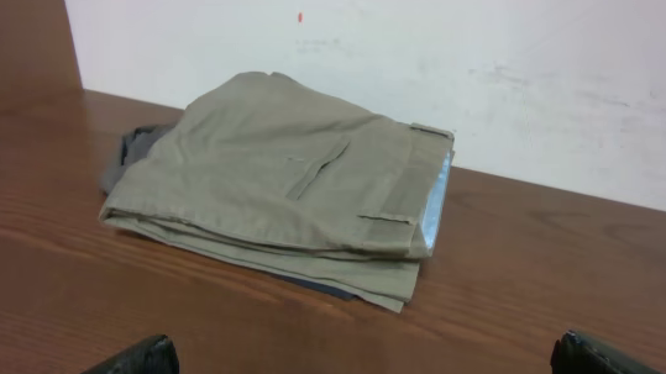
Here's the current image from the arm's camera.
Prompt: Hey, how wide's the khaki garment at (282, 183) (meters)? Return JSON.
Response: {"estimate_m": 0.260}

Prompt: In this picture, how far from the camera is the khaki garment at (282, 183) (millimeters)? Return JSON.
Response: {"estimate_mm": 370}

